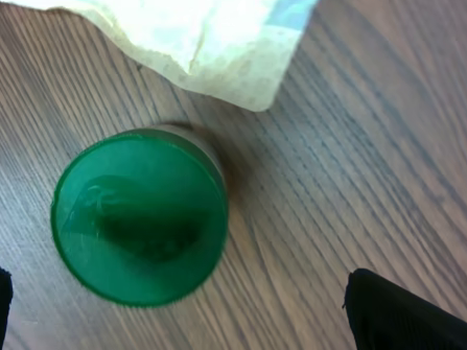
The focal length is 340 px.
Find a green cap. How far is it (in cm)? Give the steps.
Pixel: (140, 204)
Opposite edges: (51, 217), (227, 217)
Span in pixels = 227 - 51 = 176 px
Real span ≈ 6.5 cm
Distance = focal length · real span / span in pixels = 340 · 6.5 / 176 = 12.6 cm
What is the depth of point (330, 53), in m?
0.189
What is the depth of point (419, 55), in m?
0.185
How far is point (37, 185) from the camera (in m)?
0.215
